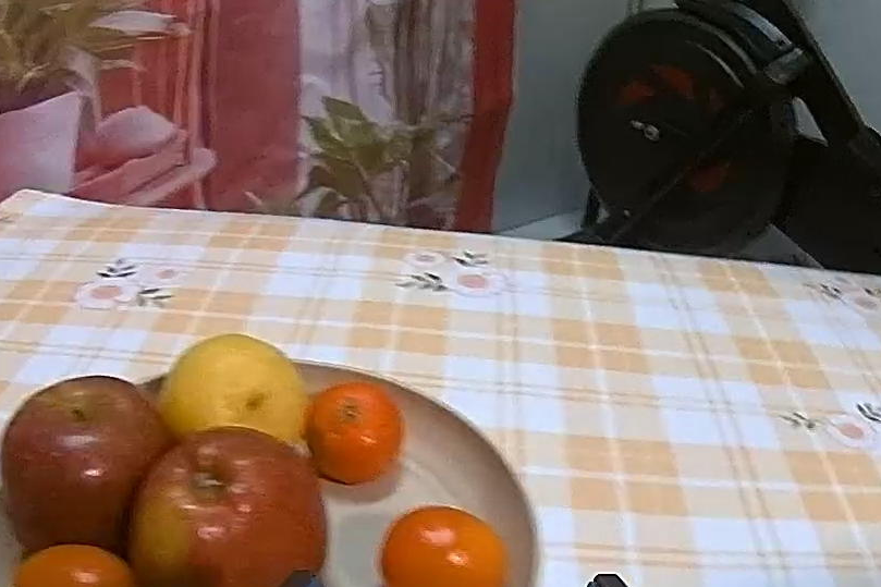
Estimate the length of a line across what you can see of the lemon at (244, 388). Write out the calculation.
Real size: about 5.4 cm
Edge pixels: (162, 385), (307, 391)
Size in pixels = sqrt((307 - 162)^2 + (391 - 385)^2) = 145 px
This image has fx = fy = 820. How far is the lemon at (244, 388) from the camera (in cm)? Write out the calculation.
Depth = focal length * real size / size in pixels = 820 * 5.4 / 145 = 30.5 cm
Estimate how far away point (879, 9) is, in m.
1.264
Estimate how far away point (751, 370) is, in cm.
42.2
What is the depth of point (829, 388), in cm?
41.4
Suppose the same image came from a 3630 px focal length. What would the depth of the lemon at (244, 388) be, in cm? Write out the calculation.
Depth = focal length * real size / size in pixels = 3630 * 5.4 / 145 = 135.2 cm
